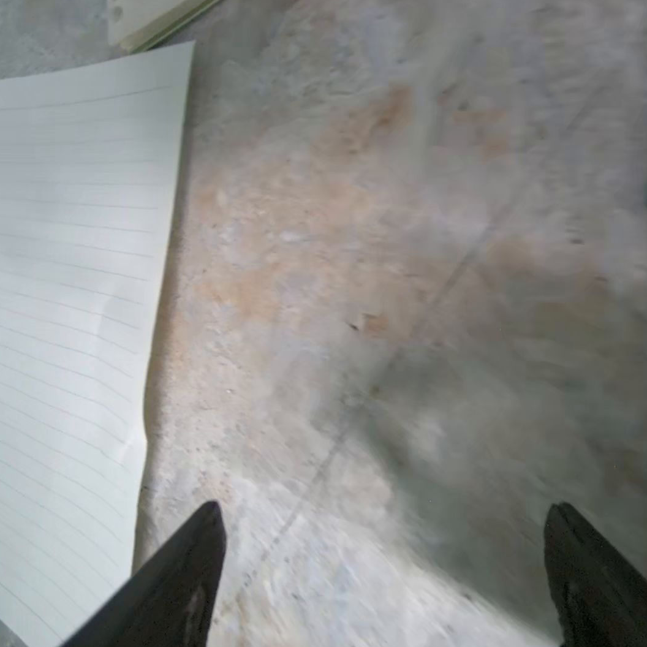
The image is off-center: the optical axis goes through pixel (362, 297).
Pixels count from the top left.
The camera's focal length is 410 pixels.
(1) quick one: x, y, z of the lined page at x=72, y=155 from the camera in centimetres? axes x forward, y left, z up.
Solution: [19.4, 14.4, 6.1]
